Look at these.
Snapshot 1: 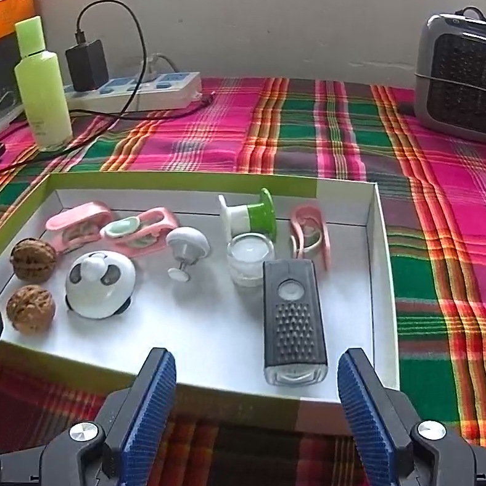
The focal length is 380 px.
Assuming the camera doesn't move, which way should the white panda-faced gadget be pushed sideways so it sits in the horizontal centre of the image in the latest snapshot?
Right

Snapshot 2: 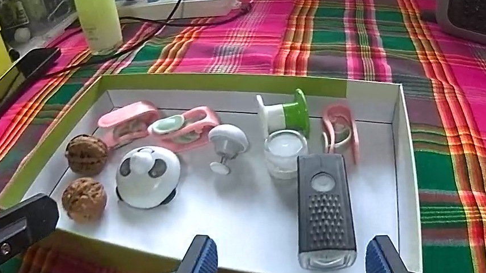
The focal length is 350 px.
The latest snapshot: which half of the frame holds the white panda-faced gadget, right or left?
Left

